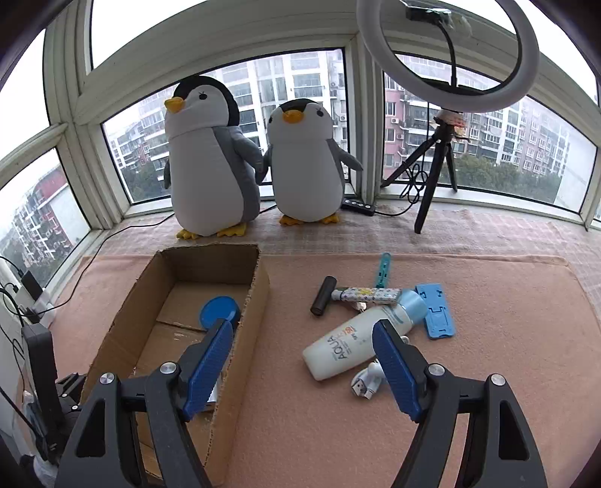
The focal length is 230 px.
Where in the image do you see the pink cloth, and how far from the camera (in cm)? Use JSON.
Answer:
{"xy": [488, 357], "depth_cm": 18.8}

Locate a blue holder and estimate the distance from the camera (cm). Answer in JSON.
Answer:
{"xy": [436, 311], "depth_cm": 24.3}

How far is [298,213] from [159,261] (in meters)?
0.239

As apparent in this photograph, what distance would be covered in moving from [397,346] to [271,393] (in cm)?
17.0

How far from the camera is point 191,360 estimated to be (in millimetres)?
75

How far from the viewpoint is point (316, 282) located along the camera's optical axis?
1.008 ft

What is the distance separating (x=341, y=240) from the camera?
37.2 cm

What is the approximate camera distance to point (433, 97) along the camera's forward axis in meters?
0.234

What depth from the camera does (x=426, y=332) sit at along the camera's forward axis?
232 mm

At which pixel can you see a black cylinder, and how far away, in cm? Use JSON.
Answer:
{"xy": [323, 295], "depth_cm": 27.2}

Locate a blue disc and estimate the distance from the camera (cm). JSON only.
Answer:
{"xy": [220, 312], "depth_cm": 25.5}

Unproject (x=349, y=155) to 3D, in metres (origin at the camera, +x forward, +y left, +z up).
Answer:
(0.349, -0.079, 0.172)

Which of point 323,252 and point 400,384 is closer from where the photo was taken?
point 400,384

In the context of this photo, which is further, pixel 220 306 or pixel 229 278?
pixel 229 278

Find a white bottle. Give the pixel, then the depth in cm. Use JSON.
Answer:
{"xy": [361, 336], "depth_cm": 21.5}

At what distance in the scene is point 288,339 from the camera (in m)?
0.250

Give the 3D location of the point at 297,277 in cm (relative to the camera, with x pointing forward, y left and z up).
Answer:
(31.7, 0.5, -2.4)

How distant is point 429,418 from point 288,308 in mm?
239

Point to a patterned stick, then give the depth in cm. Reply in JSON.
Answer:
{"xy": [366, 294], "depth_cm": 25.0}

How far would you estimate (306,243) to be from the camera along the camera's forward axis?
1.223ft

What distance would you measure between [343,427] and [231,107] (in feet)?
1.531

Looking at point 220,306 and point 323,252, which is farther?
point 323,252

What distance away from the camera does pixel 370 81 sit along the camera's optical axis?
283 millimetres
